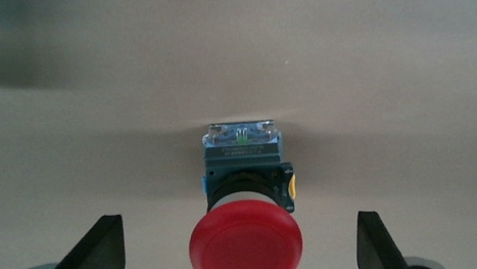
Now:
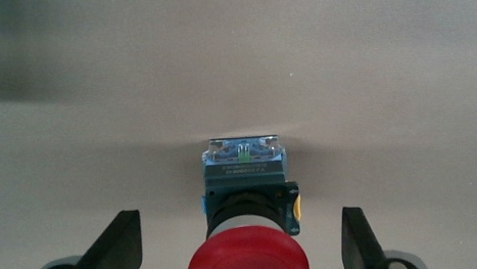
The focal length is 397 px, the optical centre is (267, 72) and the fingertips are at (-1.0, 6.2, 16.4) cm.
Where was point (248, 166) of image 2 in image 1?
[246, 148]
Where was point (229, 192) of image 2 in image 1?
[227, 172]
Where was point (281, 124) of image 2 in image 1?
[277, 109]
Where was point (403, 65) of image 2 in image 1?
[394, 54]
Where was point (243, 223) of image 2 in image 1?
[241, 198]
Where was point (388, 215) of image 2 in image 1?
[380, 196]
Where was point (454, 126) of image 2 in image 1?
[442, 111]
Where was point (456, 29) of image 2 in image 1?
[444, 18]
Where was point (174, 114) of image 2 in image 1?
[175, 100]
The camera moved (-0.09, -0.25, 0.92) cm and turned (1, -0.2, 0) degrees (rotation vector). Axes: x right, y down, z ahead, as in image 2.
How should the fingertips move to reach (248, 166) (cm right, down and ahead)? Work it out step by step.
Match in image 1: (246, 148)
Lens distortion: small
Without the rotation = (246, 148) rotated by (-1, 0.2, 0) degrees = (247, 155)
Shift in y = 155 - 166 = -11 px
Pixels from centre = 155 - 72 = 83 px
Depth = (focal length * move down - pixels from centre * move ahead) / shift = (397 * (-0.25) - 83 * 0.92) / (-11) = (-99.25 - 76.36) / (-11) = -175.61 / (-11) = 16.0 cm
Right of the camera = (x - centre x) * depth / focal length = (248 - 267) * 16.0 / 397 = -0.8 cm
Down from the camera = (y - centre y) * depth / focal length = (166 - 72) * 16.0 / 397 = 3.8 cm
Offset = (right, down, depth) - fingertips = (-0.8, 3.8, 16.0) - (-1.0, 6.2, 16.4) = (0.2, -2.4, -0.4) cm
Between the fingers? no
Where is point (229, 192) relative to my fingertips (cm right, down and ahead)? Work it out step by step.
Match in image 1: (227, 172)
Lens distortion: small
Without the rotation = (227, 172) rotated by (-1, 0.2, 0) degrees = (228, 179)
Shift in y = 179 - 192 = -13 px
Pixels from centre = 179 - 72 = 107 px
Depth = (focal length * move down - pixels from centre * move ahead) / shift = (397 * (-0.25) - 107 * 0.92) / (-13) = (-99.25 - 98.44) / (-13) = -197.69 / (-13) = 15.2 cm
Right of the camera = (x - centre x) * depth / focal length = (229 - 267) * 15.2 / 397 = -1.5 cm
Down from the camera = (y - centre y) * depth / focal length = (192 - 72) * 15.2 / 397 = 4.6 cm
Offset = (right, down, depth) - fingertips = (-1.5, 4.6, 15.2) - (-1.0, 6.2, 16.4) = (-0.5, -1.6, -1.2) cm
Between the fingers? maybe
